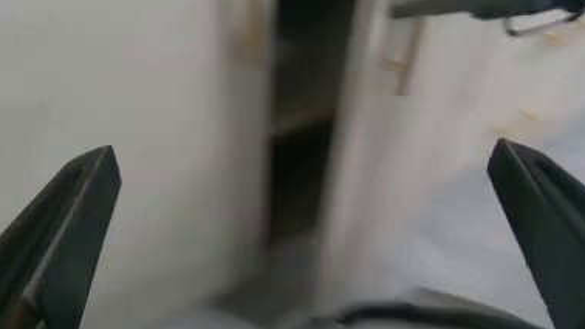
What's the z-distance of point (59, 22) from the camera? Answer in a sentence.
It's roughly 492 millimeters from the lens.
how much further is point (141, 315) than point (99, 57) from the cam
Tell me briefly.
344 millimeters farther.
Could you estimate how far point (478, 221) is from the camera? Tell me briefly.
Depth: 1130 millimeters.
How far away does point (129, 47) sit from the point where this was shot? Tell me briefly.
About 559 millimeters from the camera.
How far back from the lens is point (497, 229)? Tell me briefly.
Somewhere near 1120 millimeters.
Depth estimate for point (232, 56), please. Tell me briefly.
649 millimeters, roughly.
